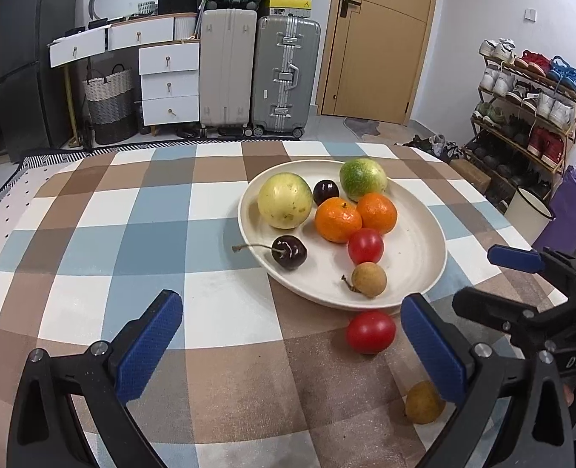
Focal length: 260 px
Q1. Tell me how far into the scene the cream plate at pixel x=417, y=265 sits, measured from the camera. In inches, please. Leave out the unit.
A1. 10.2

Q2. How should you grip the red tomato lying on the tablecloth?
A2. Gently, without squeezing it

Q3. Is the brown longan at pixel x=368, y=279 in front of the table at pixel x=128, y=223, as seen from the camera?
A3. Yes

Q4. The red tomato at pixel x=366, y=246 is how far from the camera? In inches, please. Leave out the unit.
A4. 9.2

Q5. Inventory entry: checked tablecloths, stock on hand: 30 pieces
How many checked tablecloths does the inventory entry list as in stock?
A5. 30 pieces

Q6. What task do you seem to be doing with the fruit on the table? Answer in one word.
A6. Sorting

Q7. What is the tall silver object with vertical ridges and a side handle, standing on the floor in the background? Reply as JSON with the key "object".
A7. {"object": "suitcase"}

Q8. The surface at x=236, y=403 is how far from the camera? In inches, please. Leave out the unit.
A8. 5.9

